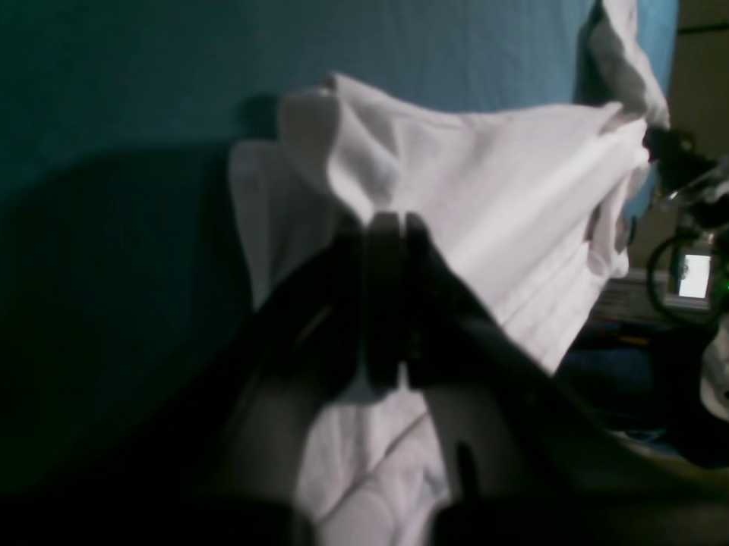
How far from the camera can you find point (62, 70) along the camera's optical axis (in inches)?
3.21

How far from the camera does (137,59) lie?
91mm

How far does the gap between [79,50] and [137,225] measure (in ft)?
0.117

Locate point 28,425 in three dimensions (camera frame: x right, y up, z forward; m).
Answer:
(-0.068, -0.031, 0.085)

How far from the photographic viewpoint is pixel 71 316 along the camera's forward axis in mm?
88

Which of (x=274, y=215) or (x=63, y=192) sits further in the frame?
(x=274, y=215)

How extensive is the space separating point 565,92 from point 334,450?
33.4 cm

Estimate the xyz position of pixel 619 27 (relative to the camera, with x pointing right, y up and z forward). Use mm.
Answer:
(240, 232, 377)

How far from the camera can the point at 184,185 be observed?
103mm

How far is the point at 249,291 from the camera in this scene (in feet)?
0.392

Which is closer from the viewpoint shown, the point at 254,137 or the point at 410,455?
the point at 254,137

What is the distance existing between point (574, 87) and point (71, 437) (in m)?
0.409

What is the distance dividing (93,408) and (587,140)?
1.006 ft

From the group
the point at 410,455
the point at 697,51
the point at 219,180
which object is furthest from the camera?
the point at 697,51

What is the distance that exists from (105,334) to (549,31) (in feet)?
1.080

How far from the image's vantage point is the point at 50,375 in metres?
0.087

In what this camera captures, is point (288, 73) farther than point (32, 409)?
Yes

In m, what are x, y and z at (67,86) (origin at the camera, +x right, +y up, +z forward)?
(-0.057, 0.036, 0.082)

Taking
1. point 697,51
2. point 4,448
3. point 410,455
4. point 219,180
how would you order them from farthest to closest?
1. point 697,51
2. point 410,455
3. point 219,180
4. point 4,448

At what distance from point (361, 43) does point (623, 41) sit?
36.0cm

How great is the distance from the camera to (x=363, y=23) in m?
0.142

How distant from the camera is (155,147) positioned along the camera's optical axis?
0.097 metres

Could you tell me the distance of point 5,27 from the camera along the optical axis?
7.4cm
